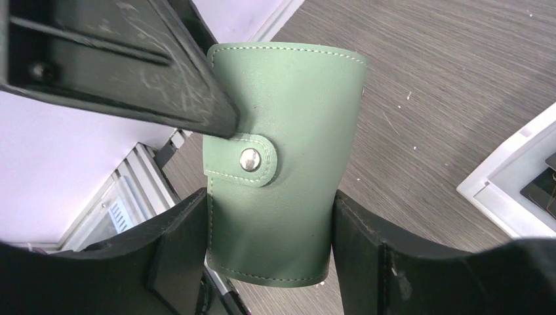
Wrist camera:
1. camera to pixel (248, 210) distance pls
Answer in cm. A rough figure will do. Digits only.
12
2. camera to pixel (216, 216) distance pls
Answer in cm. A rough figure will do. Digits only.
13
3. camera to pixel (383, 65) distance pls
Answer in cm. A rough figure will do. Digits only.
37
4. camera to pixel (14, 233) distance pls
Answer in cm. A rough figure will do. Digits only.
52
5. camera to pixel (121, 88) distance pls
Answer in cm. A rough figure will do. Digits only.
11
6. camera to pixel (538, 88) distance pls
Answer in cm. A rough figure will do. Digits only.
29
